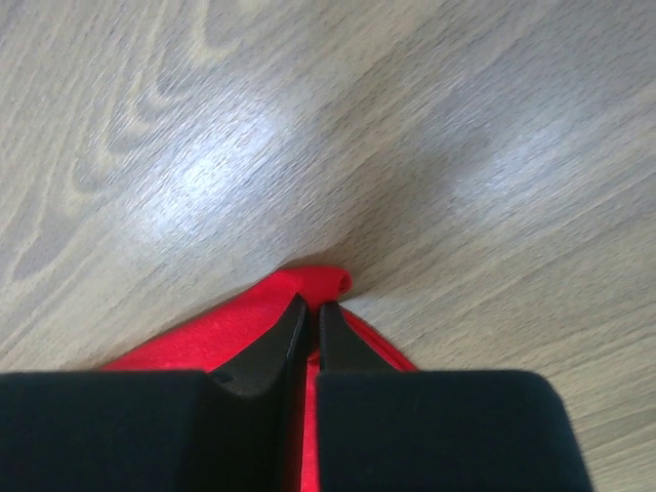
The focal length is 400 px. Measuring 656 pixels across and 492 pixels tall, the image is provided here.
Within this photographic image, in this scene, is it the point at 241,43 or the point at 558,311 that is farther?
the point at 558,311

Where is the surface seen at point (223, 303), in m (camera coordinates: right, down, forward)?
(-0.042, 0.022, 0.159)

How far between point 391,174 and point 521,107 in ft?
0.136

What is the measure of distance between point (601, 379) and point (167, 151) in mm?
181

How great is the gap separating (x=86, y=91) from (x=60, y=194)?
1.61 inches

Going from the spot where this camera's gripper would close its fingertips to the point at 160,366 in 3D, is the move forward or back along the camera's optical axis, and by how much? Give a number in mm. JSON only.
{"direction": "forward", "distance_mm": 25}

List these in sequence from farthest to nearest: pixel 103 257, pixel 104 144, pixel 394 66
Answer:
pixel 103 257, pixel 104 144, pixel 394 66

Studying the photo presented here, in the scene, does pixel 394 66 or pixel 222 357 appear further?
pixel 222 357

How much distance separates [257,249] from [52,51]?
0.088 metres

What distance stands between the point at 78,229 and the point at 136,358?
6.2cm

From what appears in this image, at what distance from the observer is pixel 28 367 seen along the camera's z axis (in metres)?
0.191

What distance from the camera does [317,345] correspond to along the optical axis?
14.3 centimetres

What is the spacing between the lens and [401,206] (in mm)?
132

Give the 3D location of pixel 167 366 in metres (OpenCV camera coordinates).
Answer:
(-0.071, 0.051, 0.173)

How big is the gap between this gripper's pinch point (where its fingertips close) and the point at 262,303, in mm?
20

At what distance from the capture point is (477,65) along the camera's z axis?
0.110m

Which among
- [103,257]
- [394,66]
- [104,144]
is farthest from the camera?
[103,257]

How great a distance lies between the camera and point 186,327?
164 millimetres

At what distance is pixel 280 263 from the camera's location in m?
0.147

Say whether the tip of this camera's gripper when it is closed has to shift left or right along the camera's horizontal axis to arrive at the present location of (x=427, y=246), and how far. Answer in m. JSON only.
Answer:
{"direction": "right", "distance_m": 0.039}

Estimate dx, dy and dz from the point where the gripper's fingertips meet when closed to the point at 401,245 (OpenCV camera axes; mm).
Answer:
(30, -21, -11)

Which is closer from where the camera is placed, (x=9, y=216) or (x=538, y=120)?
(x=538, y=120)

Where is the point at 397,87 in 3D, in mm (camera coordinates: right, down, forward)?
(19, -46, 115)

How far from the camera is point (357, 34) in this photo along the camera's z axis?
11.0 centimetres

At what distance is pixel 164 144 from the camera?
0.131 metres

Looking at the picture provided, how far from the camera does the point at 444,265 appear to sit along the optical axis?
140 mm

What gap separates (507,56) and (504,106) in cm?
1.3
